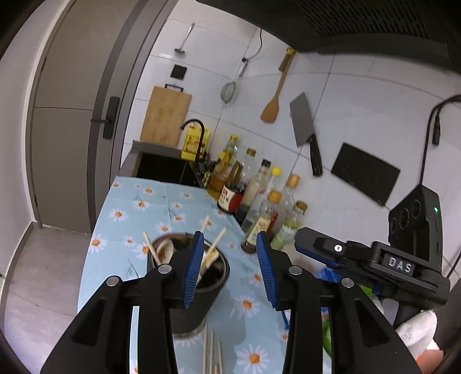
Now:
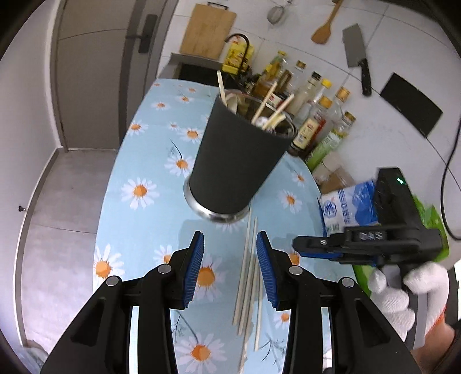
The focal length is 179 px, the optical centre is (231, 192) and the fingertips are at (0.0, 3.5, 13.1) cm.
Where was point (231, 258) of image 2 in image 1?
[191, 368]
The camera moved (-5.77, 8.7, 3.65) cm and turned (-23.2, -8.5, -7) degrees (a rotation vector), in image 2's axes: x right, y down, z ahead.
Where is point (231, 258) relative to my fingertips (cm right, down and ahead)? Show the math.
Match in image 1: (191, 368)
Lens distortion: too large to triangulate
Depth by eye: about 24.3 cm
Right of the camera: about 0.0 cm
Down from the camera: about 9.5 cm
Offset = (right, down, depth) - fingertips = (0.0, 9.5, 24.3) - (0.0, 3.5, 13.1) = (0.0, 6.0, 11.2) cm
If I closed now, would that point be between the fingertips? no
